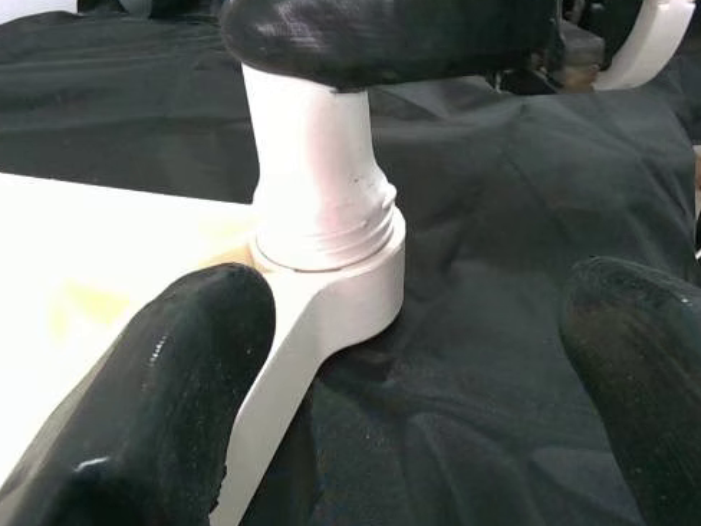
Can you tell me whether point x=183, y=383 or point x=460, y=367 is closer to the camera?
point x=183, y=383

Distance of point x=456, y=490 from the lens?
18.5 centimeters

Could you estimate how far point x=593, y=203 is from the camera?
28.2 centimeters

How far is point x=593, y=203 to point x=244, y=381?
24.0 centimeters

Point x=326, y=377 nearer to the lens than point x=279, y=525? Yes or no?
no

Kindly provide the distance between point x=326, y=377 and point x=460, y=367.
5.1 centimeters

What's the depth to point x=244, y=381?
8.9 centimeters

